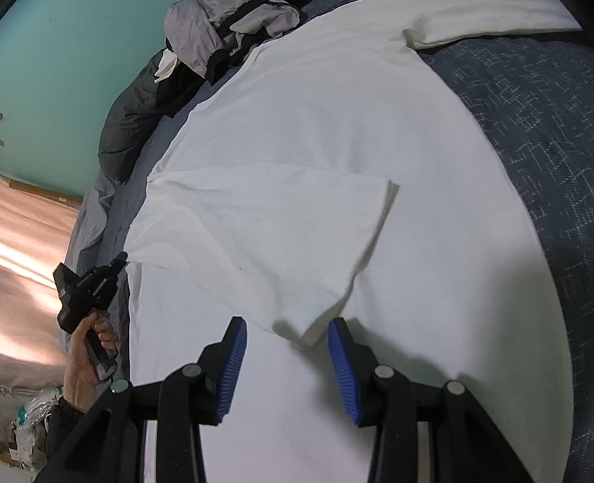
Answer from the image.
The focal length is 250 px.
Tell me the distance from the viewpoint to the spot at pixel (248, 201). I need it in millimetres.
about 200 millimetres
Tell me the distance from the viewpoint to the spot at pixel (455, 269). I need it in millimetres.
about 94 millimetres
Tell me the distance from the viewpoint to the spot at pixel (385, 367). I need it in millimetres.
about 73 millimetres
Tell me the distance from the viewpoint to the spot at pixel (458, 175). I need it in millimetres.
about 103 millimetres
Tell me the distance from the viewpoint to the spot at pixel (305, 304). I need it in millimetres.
about 136 millimetres
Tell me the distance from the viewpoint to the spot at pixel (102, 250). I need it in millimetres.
about 788 millimetres
